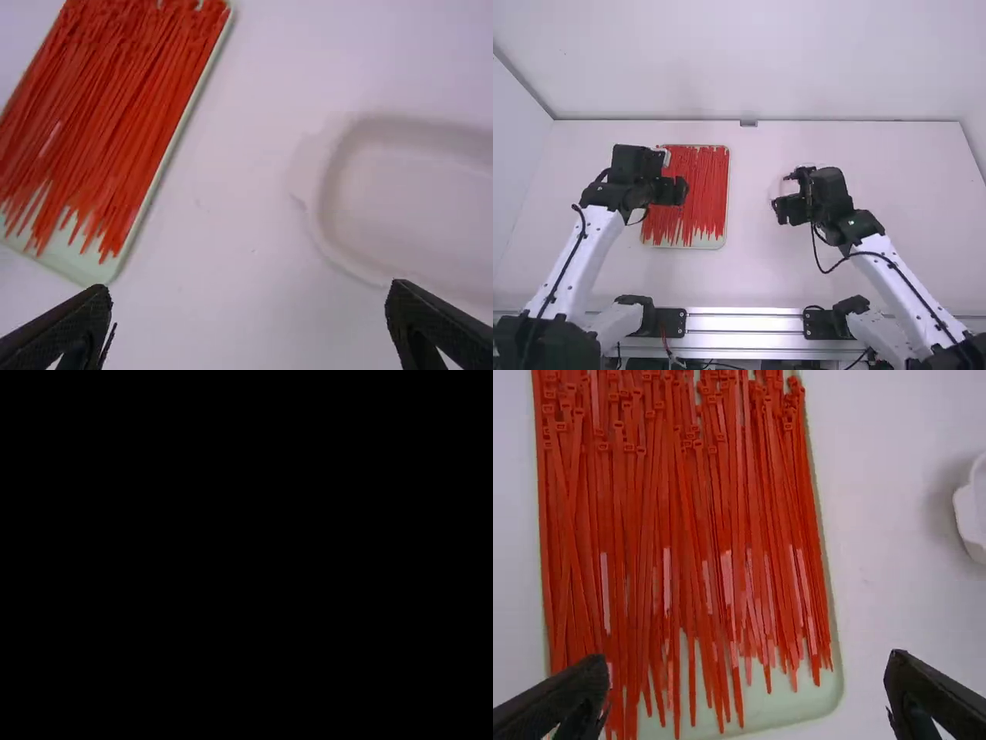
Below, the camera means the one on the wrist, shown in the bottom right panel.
**Question:** what's the forward distance to the tray near <801, 710> from the fingertips along the approach axis
I need it in inches. Round it.
**Answer:** Roughly 5 inches.

**Question:** Should you shift left or right to be lined up with the tray near <801, 710>?
**Answer:** I'd say right.

**Question:** Up or down, and how much, to bring the fingers in line with the tray near <801, 710> in the wrist camera picture? I need it in inches. Round it.
**Answer:** Approximately 7 inches down.

